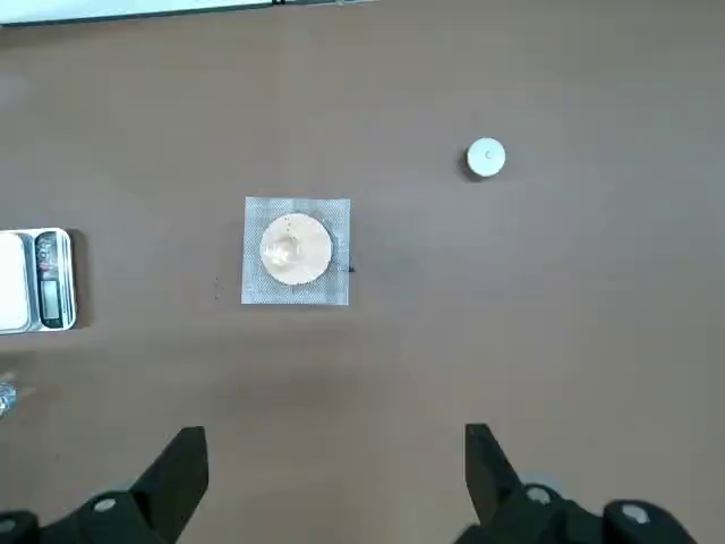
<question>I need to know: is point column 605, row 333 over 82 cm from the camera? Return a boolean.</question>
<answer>False</answer>
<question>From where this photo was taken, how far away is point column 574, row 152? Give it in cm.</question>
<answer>63.0</answer>
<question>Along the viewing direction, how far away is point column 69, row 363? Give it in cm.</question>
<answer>65.3</answer>
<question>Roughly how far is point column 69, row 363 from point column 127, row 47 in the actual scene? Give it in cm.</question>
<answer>47.8</answer>
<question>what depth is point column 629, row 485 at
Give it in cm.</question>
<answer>64.0</answer>
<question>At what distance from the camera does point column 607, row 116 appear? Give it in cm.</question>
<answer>62.8</answer>
